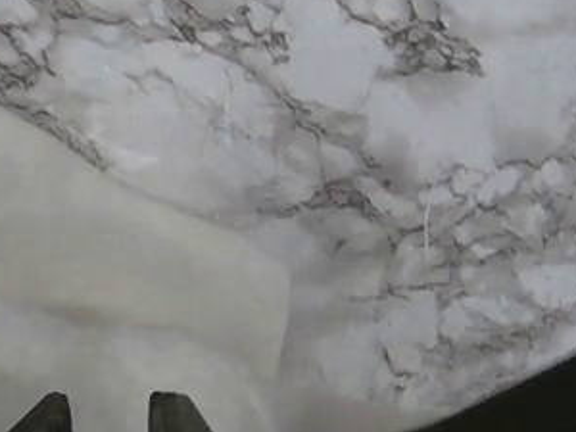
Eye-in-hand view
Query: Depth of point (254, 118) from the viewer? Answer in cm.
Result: 31.2 cm from the camera.
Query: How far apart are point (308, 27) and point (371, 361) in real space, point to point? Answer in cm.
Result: Around 14.7 cm.
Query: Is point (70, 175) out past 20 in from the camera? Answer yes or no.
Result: no
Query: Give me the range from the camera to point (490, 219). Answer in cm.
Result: Depth: 42.6 cm.
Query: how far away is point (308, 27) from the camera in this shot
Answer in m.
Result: About 0.326 m.
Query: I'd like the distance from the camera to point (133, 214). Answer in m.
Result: The camera is 0.268 m from point (133, 214).
